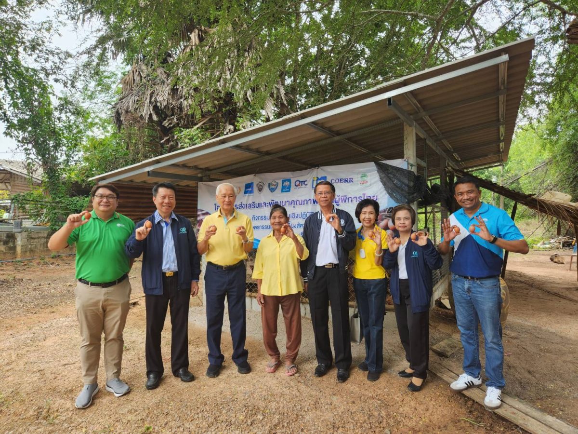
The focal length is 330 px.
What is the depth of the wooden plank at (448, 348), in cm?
388.9
